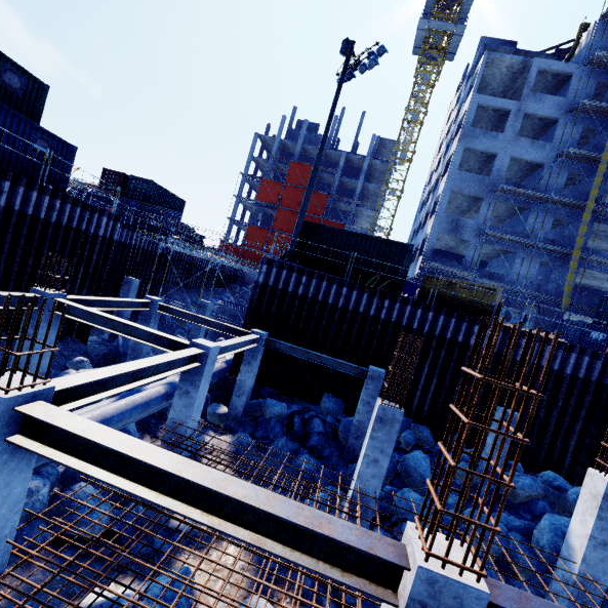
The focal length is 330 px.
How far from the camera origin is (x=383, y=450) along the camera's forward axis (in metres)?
7.68

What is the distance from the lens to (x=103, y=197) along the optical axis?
32.3 m

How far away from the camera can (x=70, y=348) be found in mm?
15881

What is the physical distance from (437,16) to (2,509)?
56170 millimetres

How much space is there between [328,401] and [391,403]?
681cm

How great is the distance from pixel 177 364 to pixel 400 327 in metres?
10.4

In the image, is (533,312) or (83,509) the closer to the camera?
(83,509)

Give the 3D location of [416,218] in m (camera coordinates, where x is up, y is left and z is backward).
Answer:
(11.92, -15.85, -46.08)

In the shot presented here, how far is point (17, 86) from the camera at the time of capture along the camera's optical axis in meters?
15.5

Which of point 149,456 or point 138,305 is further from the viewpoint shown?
point 138,305

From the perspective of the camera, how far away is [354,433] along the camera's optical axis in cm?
1270

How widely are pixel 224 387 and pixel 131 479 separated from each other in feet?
41.5

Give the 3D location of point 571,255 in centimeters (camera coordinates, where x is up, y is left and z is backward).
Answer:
(403, -2249, -2743)

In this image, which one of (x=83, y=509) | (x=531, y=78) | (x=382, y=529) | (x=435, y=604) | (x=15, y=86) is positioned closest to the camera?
(x=435, y=604)

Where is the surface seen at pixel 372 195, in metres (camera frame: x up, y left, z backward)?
(19.51, -12.37, -59.13)

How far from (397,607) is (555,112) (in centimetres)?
3833

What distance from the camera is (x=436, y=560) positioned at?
9.56ft

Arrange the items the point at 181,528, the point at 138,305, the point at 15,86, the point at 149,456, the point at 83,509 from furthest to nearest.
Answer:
the point at 15,86
the point at 138,305
the point at 181,528
the point at 83,509
the point at 149,456

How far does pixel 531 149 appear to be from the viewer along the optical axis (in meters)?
28.7

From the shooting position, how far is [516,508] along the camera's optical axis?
11072 millimetres

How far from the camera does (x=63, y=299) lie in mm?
9543

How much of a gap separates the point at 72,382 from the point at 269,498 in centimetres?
328
